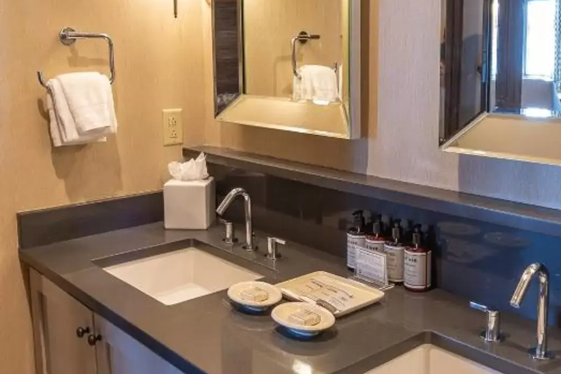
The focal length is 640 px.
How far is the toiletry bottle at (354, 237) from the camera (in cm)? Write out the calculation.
Endpoints: (356, 210), (355, 272)
Real span: about 15.7 cm
Span in the image = sqrt((356 - 355)^2 + (272 - 210)^2) = 62 px
Depth = focal length * real span / span in the image = 640 * 15.7 / 62 = 162.1 cm
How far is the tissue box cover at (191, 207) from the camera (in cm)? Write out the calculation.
Endpoints: (188, 180), (188, 230)
Real span: about 15.8 cm
Span in the image = 230 - 180 = 50 px
Depth = focal length * real span / span in the image = 640 * 15.8 / 50 = 202.2 cm
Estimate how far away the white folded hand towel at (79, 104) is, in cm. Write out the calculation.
Endpoints: (75, 71), (86, 143)
Real span: about 21.2 cm
Span in the image = sqrt((86 - 75)^2 + (143 - 71)^2) = 73 px
Depth = focal length * real span / span in the image = 640 * 21.2 / 73 = 185.9 cm
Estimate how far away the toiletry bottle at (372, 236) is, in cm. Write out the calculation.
Endpoints: (380, 214), (370, 251)
Real span: about 9.3 cm
Span in the image = sqrt((380 - 370)^2 + (251 - 214)^2) = 38 px
Depth = focal length * real span / span in the image = 640 * 9.3 / 38 = 156.6 cm
